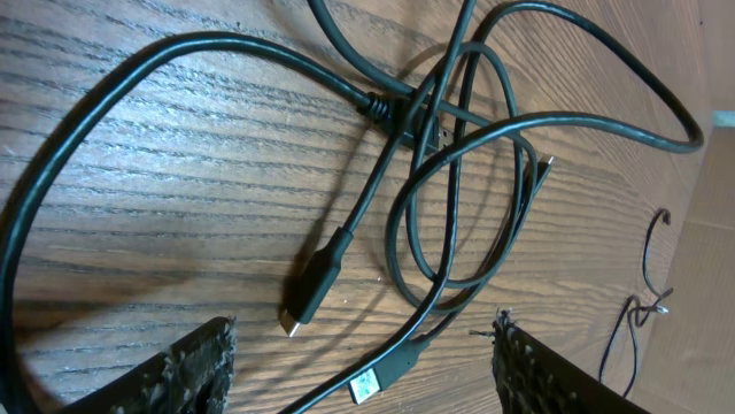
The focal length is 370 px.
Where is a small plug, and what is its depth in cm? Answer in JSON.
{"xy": [304, 297], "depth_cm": 12.8}
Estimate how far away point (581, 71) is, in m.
0.27
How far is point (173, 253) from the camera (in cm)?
10.4
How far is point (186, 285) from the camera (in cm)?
10.8
